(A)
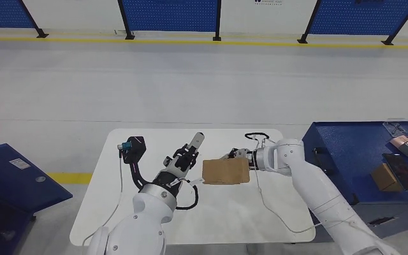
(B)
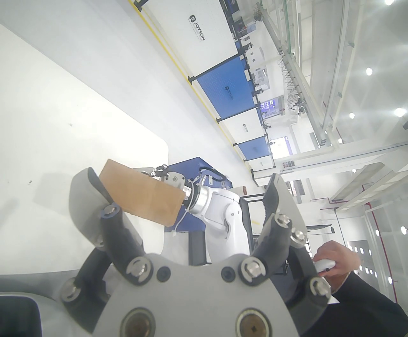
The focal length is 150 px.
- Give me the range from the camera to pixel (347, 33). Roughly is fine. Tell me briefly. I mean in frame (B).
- 308 centimeters or so.
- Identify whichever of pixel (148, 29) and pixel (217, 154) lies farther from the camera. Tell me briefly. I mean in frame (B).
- Farther: pixel (217, 154)
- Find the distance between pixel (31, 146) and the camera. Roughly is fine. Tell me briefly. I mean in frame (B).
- About 37 centimeters from the camera.
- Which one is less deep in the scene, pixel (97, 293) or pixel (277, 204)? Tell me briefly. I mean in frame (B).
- Pixel (97, 293), I think.
